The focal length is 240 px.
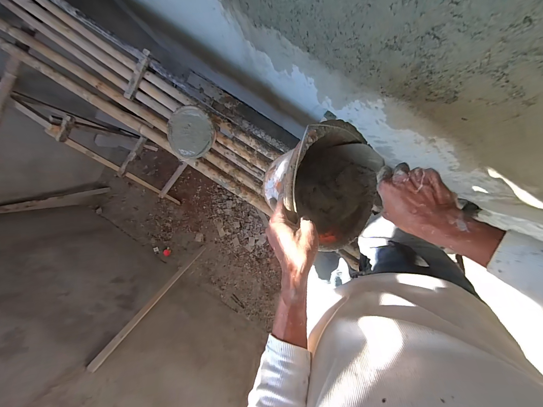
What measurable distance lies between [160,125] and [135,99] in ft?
0.673

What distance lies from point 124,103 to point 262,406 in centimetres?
174.7

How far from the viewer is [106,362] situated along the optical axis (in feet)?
5.997

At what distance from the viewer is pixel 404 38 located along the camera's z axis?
0.574 meters

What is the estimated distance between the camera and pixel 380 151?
1.451 meters

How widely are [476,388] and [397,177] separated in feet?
0.905

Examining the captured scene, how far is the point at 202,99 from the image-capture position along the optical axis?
1.473 meters

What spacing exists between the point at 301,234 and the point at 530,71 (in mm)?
537

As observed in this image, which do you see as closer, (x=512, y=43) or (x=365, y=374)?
(x=365, y=374)

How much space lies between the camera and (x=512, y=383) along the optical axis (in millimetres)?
225

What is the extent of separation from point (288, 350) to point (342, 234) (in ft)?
0.943

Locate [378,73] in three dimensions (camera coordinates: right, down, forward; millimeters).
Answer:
(337, -408, 770)

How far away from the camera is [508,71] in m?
0.490

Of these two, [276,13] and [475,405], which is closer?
[475,405]

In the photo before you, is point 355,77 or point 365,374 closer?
point 365,374

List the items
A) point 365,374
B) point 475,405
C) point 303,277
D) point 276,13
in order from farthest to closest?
point 276,13, point 303,277, point 365,374, point 475,405

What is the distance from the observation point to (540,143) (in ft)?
2.020

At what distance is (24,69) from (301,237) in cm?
268.3

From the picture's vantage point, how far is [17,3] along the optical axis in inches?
63.64

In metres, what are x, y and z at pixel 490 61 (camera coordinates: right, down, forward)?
(0.442, -0.287, 0.493)

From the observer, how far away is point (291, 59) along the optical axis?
1.093 meters

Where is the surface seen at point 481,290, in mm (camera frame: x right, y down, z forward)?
(508, 210, 590)

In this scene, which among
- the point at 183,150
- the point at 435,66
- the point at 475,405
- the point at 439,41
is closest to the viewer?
the point at 475,405
